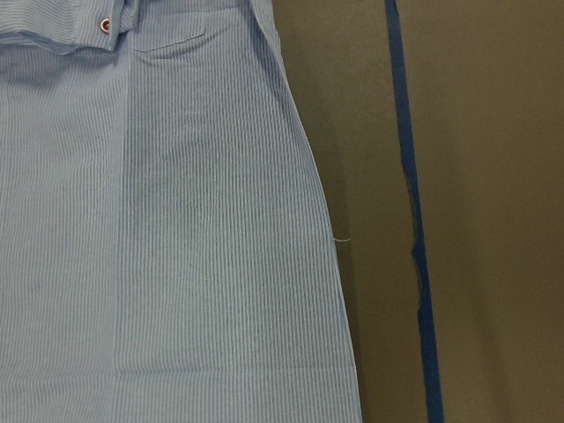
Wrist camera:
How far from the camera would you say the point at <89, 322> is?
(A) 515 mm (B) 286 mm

(B) 286 mm

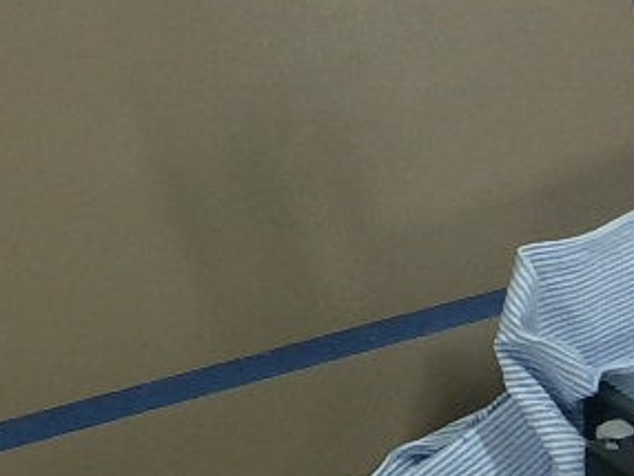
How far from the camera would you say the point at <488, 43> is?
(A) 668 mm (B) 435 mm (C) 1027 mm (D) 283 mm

(B) 435 mm

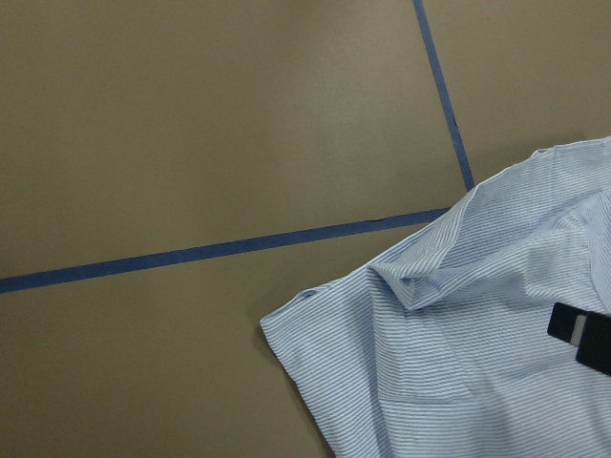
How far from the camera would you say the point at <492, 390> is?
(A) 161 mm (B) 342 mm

(B) 342 mm

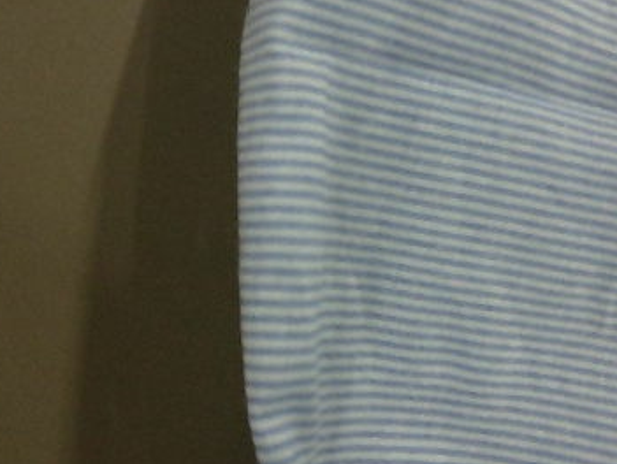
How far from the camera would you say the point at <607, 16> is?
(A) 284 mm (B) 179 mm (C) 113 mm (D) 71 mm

(B) 179 mm

